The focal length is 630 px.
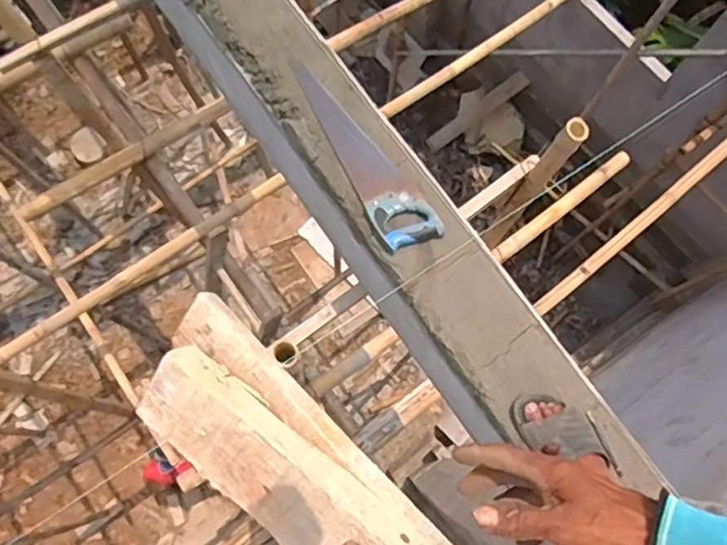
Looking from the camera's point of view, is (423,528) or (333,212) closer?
(423,528)

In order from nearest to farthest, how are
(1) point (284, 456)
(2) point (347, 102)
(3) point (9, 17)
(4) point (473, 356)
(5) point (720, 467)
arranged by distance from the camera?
1. (1) point (284, 456)
2. (4) point (473, 356)
3. (2) point (347, 102)
4. (3) point (9, 17)
5. (5) point (720, 467)

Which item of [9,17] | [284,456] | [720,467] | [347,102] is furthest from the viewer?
[720,467]

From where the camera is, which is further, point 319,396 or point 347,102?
point 319,396

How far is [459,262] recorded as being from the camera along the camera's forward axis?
1.276 metres

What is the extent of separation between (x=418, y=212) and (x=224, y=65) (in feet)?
2.052

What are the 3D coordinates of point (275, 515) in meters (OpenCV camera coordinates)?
(-0.059, 0.165, 0.431)

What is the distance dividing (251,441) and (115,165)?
227.5 centimetres

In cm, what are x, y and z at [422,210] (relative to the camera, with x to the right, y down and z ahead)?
(12.1, -12.7, 128.8)

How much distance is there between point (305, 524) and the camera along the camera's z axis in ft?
1.385

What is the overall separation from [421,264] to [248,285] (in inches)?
49.25

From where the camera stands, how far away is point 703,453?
2143 millimetres

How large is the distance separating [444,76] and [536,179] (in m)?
1.026

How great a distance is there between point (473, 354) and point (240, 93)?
2.825ft

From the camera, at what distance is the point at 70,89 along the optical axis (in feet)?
6.870

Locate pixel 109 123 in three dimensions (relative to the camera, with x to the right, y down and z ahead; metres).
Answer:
(-0.933, -0.549, 2.356)

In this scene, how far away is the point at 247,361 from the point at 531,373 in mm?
864

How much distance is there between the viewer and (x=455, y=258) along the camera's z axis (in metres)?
1.277

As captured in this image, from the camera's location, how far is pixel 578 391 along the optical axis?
1204mm

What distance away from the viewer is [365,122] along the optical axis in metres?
1.352

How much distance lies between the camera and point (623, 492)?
0.418m

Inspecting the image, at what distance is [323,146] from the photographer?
1346 mm

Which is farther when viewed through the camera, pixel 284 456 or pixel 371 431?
pixel 371 431
